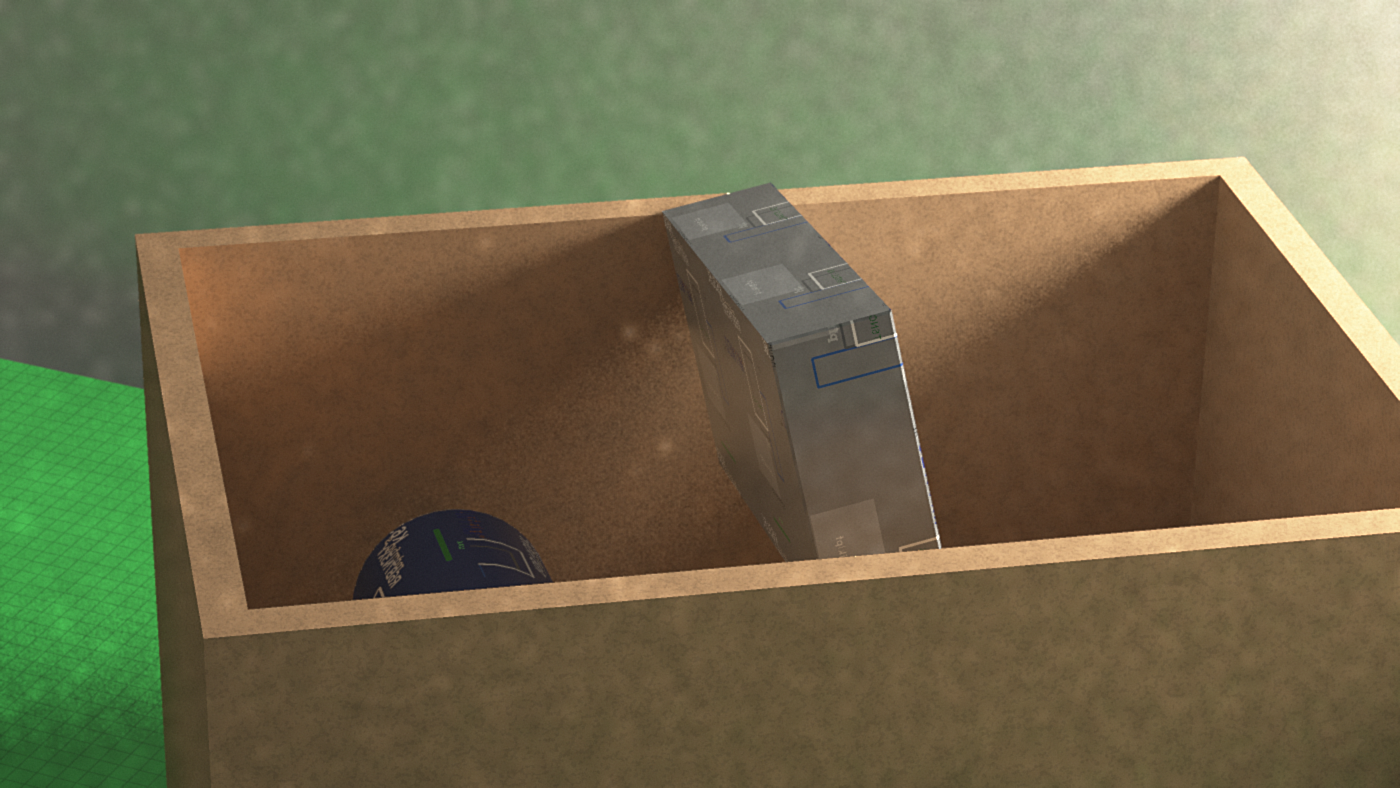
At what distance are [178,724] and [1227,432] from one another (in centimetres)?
37.4

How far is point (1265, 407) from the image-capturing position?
4.160 feet

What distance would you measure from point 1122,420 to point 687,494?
0.156 m

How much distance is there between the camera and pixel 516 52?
1563 mm

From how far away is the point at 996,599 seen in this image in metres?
1.058

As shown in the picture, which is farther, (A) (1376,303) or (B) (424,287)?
(A) (1376,303)

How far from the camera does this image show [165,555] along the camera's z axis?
3.942ft

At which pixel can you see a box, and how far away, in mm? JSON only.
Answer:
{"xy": [800, 380], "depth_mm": 1105}

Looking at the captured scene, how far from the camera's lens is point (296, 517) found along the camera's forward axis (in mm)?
1283

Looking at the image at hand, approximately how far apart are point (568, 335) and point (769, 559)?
118 millimetres

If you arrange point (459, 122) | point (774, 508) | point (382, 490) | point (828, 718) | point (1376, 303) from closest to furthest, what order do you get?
1. point (828, 718)
2. point (774, 508)
3. point (382, 490)
4. point (1376, 303)
5. point (459, 122)

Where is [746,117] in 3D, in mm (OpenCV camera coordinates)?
(19, -112, 1534)

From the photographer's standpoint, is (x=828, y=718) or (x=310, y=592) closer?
(x=828, y=718)

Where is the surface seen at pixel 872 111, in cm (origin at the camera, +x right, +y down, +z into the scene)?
(6.9, -11.2, 151.0)

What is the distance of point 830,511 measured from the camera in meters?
1.118

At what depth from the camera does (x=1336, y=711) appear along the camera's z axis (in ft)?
3.606

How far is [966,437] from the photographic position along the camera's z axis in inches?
52.06

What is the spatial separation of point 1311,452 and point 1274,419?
0.115ft
